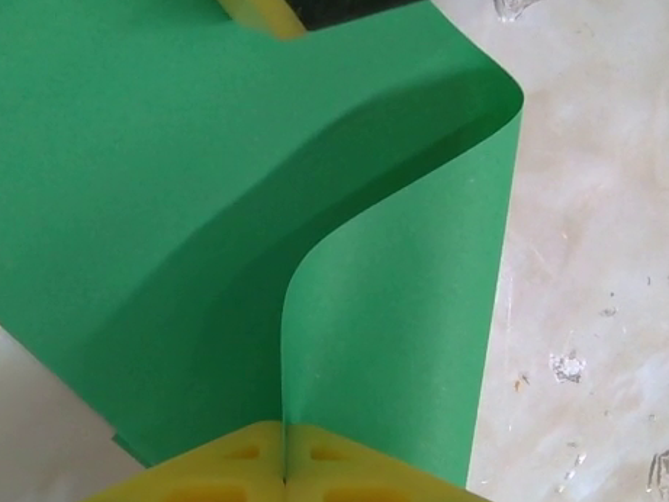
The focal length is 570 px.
The estimated depth of the spot at (626, 119) from the camera is 131 mm.
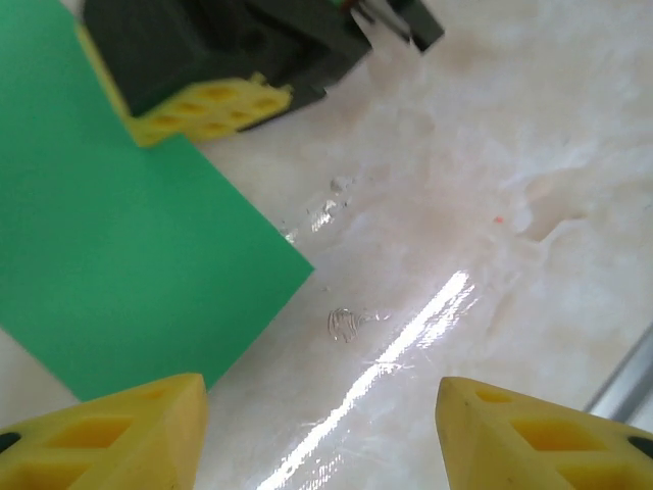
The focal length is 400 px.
The estimated depth of the spot at (418, 467) from the camera is 160 mm.
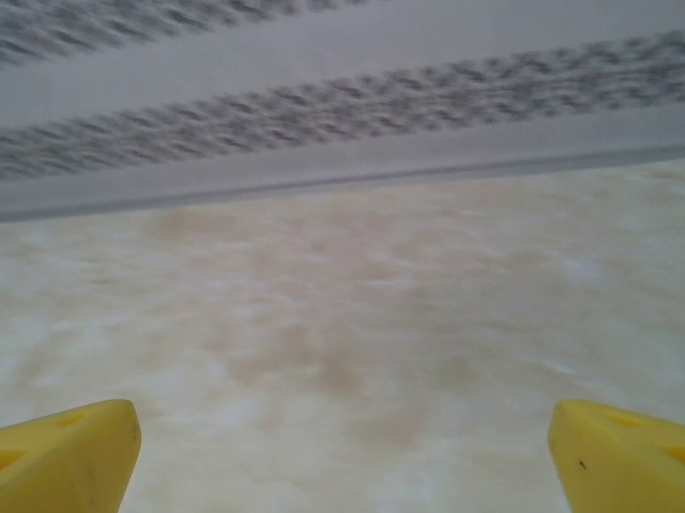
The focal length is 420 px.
The estimated depth of the spot at (29, 242) from the camera is 473 mm.
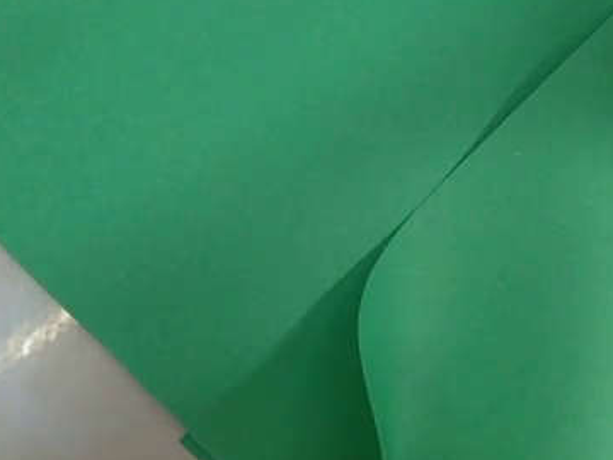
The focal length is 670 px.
The estimated depth of the spot at (256, 343) from the camera is 88 mm.
